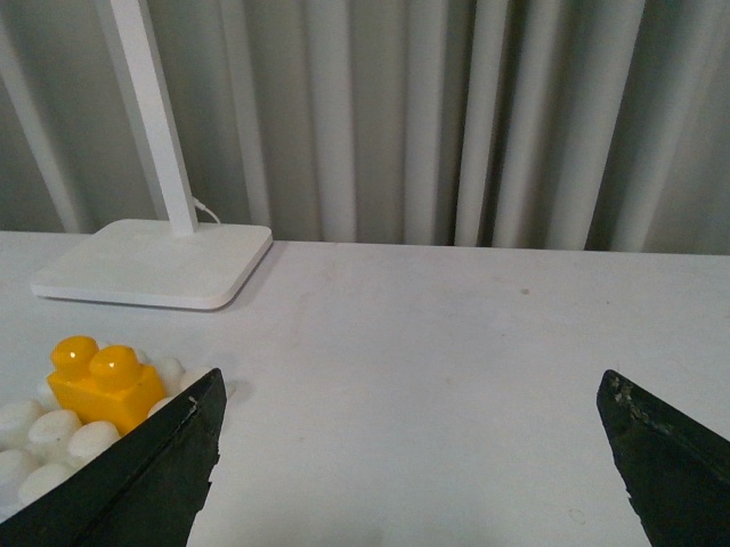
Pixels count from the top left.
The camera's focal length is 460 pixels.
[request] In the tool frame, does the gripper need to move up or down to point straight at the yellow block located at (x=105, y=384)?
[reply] Down.
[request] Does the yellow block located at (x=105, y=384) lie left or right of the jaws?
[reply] Left.
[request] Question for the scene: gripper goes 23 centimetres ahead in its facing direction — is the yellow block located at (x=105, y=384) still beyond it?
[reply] No.
